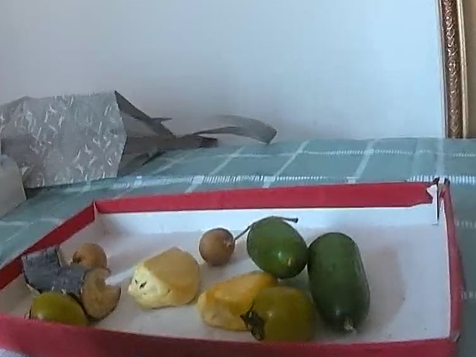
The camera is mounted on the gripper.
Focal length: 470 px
To spot the whole cucumber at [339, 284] near the end of an edge-to-edge sweep of the photo, should the sweep begin at the right or left edge?
a. right
b. left
-> b.
If the camera image were flipped horizontally, on which side of the whole cucumber would the small brown fruit at [216, 248] appear, left or right?
a. left
b. right
-> b.
